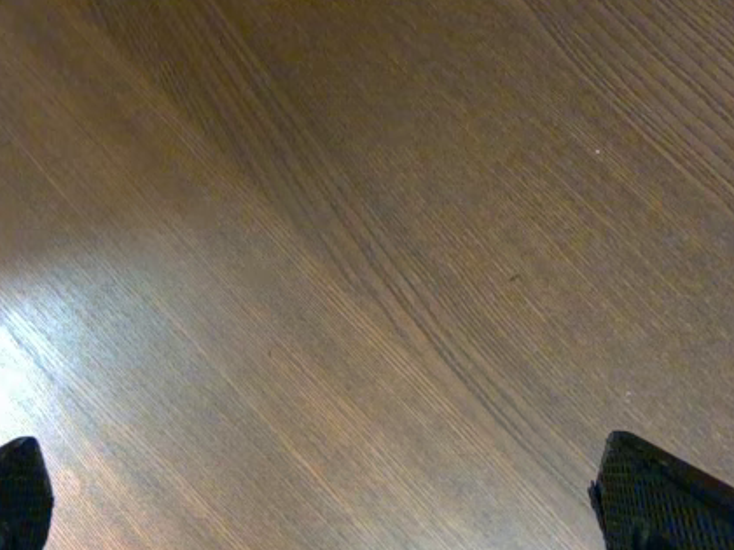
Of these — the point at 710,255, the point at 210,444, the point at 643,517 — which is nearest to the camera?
the point at 643,517

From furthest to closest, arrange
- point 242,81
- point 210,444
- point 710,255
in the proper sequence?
point 210,444, point 242,81, point 710,255

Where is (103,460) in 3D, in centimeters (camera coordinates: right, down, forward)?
(-18.0, 12.7, 37.8)

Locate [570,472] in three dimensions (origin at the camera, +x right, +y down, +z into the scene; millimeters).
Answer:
(115, 112, 332)

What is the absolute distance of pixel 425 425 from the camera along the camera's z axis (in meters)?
0.34

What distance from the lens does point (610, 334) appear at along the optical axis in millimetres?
321

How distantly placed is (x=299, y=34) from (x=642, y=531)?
315 mm

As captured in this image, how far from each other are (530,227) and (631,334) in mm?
80

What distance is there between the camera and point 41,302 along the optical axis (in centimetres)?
37.4

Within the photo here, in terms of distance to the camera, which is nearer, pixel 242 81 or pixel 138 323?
pixel 242 81

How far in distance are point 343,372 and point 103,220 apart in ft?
0.61

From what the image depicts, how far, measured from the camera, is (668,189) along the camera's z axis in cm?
31.0

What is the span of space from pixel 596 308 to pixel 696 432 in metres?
0.09

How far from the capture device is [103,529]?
38.3 centimetres

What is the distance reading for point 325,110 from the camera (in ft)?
1.09

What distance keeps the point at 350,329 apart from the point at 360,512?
11.5cm

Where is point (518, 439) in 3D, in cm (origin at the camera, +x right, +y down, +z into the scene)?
(8.6, 9.4, 33.4)

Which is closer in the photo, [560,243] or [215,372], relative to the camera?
[560,243]

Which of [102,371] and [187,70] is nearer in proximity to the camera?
[187,70]

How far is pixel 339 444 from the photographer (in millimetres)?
351

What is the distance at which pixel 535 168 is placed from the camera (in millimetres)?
319

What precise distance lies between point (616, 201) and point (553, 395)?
0.370 ft

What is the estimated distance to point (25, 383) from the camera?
0.38 meters
